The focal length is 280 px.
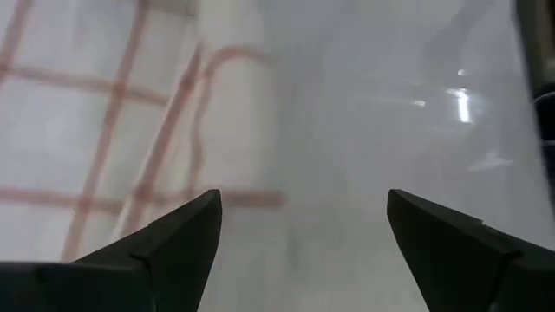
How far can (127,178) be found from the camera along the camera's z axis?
6.04 inches

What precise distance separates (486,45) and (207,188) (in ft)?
0.914

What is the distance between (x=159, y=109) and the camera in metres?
0.165

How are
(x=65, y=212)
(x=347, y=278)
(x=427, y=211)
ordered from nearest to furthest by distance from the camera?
(x=427, y=211)
(x=65, y=212)
(x=347, y=278)

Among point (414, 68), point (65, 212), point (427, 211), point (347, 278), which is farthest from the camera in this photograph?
point (414, 68)

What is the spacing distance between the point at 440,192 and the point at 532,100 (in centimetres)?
14.4

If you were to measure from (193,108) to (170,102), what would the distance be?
1.4cm

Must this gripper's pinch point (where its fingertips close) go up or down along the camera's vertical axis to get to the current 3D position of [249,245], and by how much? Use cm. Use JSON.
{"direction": "down", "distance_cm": 3.1}

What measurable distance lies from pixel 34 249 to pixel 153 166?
6.7 cm

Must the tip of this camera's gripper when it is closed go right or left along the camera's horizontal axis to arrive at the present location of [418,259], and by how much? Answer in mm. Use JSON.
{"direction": "right", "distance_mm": 34}

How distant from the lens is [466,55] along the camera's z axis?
0.247m

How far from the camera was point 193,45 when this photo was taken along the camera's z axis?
178mm

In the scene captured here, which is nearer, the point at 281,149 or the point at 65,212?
the point at 65,212

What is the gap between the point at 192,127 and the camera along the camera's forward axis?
168 mm

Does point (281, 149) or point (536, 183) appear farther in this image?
point (536, 183)

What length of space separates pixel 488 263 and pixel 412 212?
1.16 inches

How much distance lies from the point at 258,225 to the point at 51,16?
0.566ft

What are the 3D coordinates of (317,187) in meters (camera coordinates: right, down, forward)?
(0.025, 0.018, 0.183)

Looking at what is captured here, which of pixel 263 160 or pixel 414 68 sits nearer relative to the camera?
pixel 263 160

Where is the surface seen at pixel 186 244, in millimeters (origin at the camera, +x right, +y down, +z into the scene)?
(-25, 23, 75)

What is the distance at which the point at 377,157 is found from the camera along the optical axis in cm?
20.0

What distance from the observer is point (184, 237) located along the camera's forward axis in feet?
0.243

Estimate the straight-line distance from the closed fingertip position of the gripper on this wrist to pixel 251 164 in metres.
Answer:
0.072

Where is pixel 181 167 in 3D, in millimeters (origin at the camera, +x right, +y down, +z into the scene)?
(-57, 5, 162)

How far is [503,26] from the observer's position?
0.269 metres

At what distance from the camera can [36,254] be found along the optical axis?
0.446ft

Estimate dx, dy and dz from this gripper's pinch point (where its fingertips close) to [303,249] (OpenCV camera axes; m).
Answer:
(0.005, 0.036, 0.062)
